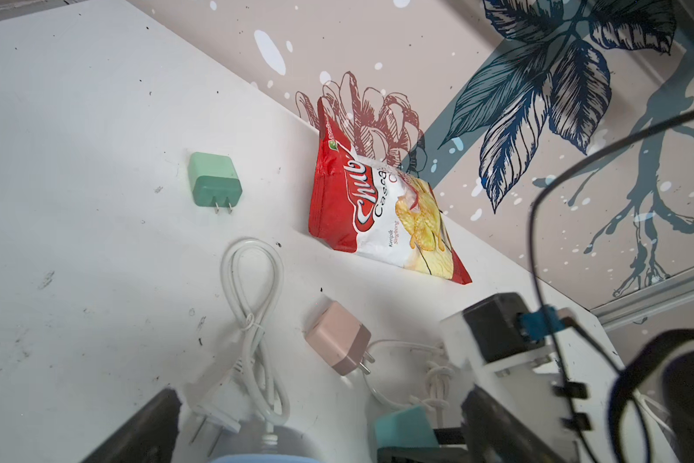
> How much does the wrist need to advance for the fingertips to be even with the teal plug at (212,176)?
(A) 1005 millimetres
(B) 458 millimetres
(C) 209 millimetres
(C) 209 millimetres
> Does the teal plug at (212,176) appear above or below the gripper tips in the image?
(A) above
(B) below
(A) above
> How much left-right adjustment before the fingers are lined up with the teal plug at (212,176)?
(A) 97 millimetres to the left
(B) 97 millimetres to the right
(A) 97 millimetres to the left
